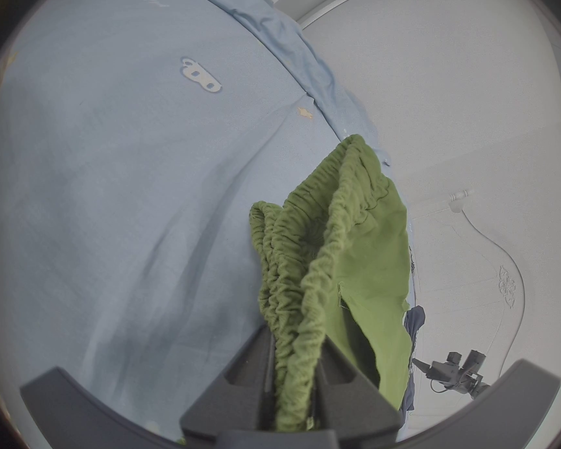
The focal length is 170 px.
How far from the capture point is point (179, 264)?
7.3cm

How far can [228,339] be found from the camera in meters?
0.077

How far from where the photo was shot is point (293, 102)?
0.240m

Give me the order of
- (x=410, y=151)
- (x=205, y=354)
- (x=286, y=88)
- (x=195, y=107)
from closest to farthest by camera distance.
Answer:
(x=205, y=354) < (x=195, y=107) < (x=286, y=88) < (x=410, y=151)

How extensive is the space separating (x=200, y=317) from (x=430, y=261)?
119.5 cm

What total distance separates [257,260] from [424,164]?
186.1 cm

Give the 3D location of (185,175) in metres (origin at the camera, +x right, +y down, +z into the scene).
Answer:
(-0.054, -0.028, 0.088)

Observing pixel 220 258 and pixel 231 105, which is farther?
pixel 231 105

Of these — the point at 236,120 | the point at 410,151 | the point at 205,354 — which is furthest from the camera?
the point at 410,151

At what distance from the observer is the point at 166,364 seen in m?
0.051

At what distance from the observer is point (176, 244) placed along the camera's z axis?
0.075m

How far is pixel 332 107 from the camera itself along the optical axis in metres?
0.352

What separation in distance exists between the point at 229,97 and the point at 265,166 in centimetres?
7.9

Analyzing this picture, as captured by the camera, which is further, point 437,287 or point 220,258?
point 437,287

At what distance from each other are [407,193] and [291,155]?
5.060 ft

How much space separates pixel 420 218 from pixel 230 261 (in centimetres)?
135.2

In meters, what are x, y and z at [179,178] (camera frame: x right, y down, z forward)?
(-0.056, -0.026, 0.085)

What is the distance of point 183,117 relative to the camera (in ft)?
0.314

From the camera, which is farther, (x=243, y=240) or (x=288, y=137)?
(x=288, y=137)

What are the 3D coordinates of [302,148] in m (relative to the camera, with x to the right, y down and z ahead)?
(0.027, -0.097, 0.205)

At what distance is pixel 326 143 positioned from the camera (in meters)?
0.288

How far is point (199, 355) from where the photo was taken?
6.3 centimetres

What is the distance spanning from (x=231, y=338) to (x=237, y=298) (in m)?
0.023
